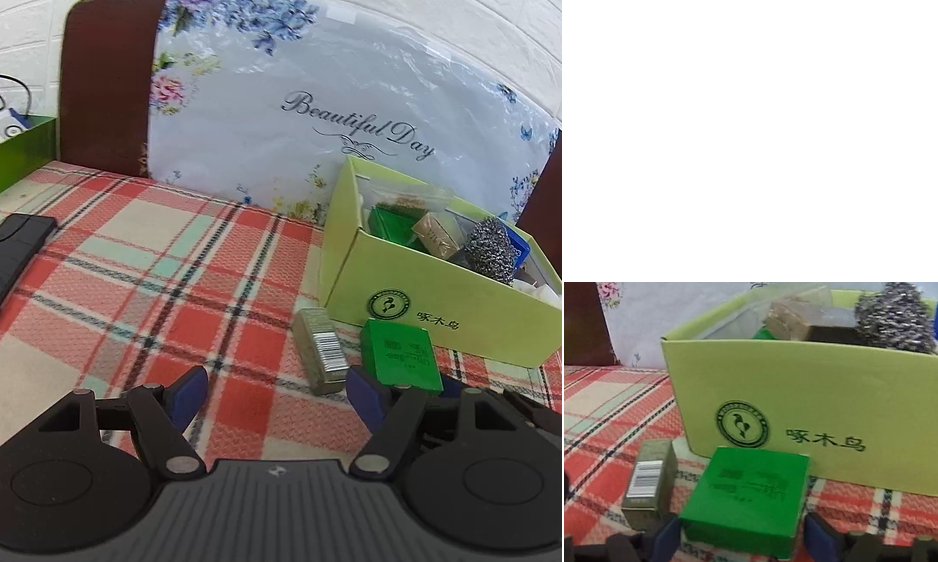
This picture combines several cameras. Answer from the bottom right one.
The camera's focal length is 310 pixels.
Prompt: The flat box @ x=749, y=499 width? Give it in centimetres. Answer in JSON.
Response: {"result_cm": 5.5}

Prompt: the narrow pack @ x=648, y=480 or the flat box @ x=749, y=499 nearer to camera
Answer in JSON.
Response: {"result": "flat box"}

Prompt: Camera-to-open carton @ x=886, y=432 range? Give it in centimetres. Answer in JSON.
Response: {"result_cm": 15.2}

